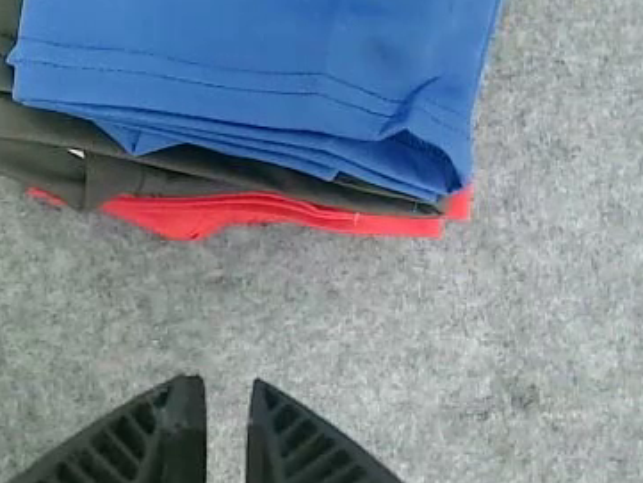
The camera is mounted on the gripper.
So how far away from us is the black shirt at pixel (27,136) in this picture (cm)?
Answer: About 23.6 cm from the camera.
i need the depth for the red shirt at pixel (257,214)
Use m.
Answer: Roughly 0.272 m.
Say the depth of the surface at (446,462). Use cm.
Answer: The camera is 32.7 cm from the surface at (446,462).
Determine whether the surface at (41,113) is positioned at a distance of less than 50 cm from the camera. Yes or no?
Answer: Yes
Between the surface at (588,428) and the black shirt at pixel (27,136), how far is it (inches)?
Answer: roughly 10.0 in
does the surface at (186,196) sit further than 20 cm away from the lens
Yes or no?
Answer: Yes
